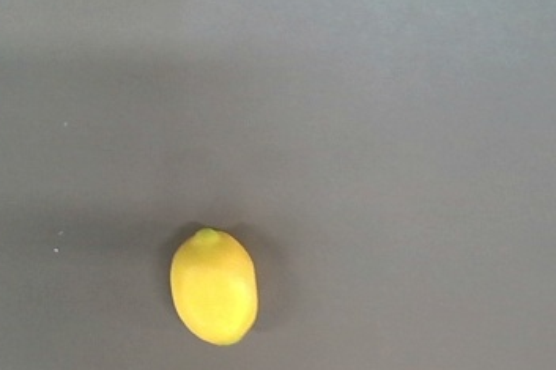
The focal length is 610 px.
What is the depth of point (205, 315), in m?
0.44
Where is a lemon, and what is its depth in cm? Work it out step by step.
Position in the image: (214, 288)
Endpoints: (214, 229), (214, 344)
Apparent span = 344 - 229 = 115 px
Actual span: about 8.5 cm
Depth = focal length * actual span / apparent span = 610 * 8.5 / 115 = 45.1 cm
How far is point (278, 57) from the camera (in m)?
0.42
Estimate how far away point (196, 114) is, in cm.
43.3
